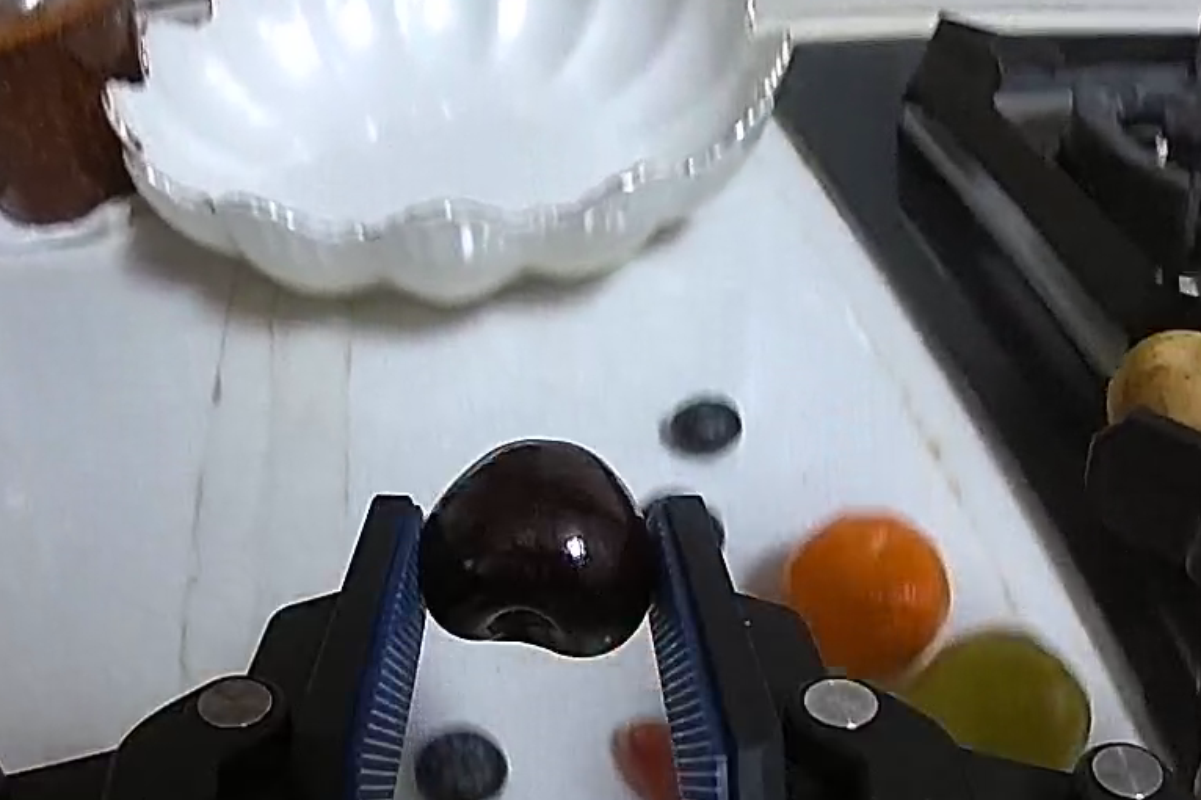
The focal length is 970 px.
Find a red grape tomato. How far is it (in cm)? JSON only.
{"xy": [642, 758], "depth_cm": 21.1}
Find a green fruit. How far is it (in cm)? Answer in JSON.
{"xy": [1002, 698], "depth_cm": 17.9}
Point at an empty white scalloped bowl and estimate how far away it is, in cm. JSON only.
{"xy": [446, 107], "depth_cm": 47.2}
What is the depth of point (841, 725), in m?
0.07
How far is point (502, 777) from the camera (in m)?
0.21
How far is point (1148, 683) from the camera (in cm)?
20.9
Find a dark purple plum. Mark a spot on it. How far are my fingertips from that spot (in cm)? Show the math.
Where the fingertips would meet: at (533, 528), depth ≈ 13.1 cm
Dark purple plum: at (540, 570), depth ≈ 10.8 cm
Ahead = object depth − fingertip depth = 10.8 − 13.1 = -2.3 cm
Right of the fingertips ≈ 0.1 cm
Down from the fingertips ≈ -0.1 cm
Distance = √(ahead² + right² + down²) = √((-2.3)² + 0.1² + (-0.1)²) = 2.3 cm
